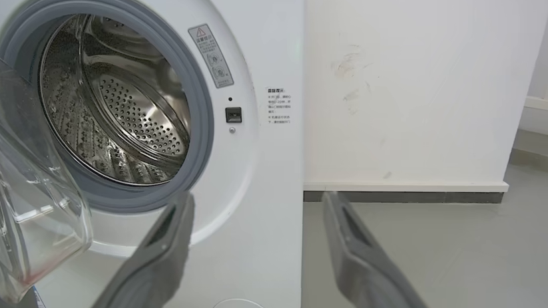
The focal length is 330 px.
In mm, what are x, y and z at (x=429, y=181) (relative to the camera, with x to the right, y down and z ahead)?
(509, 93, 1119)

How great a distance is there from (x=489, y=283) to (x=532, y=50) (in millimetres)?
646

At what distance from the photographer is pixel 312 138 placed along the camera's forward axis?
1079mm

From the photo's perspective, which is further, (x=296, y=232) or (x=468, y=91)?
(x=468, y=91)

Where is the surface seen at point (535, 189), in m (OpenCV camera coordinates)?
(0.926, 0.128, 1.206)

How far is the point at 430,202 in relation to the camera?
1154mm

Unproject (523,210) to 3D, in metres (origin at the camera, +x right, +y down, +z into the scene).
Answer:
(0.801, 0.183, 1.091)

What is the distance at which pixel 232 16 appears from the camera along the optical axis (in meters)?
0.405

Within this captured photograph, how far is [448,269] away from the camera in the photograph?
0.856m

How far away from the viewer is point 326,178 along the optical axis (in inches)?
45.10

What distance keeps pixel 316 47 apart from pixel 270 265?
676 mm

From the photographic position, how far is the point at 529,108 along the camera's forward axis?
4.830 ft

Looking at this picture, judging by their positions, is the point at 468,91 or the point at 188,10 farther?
the point at 468,91

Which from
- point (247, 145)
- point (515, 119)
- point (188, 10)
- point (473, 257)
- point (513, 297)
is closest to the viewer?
point (188, 10)

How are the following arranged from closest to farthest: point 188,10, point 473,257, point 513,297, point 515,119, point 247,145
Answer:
point 188,10
point 247,145
point 513,297
point 473,257
point 515,119

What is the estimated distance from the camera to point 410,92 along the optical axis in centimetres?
102.2

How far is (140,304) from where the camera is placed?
7.2 cm

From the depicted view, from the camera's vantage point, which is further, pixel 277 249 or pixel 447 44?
pixel 447 44

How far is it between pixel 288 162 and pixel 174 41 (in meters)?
0.221

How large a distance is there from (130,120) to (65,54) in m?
0.214

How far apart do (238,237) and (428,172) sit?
2.652 ft

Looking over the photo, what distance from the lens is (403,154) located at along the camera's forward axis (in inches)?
42.96

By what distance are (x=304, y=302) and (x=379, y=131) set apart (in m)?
0.584
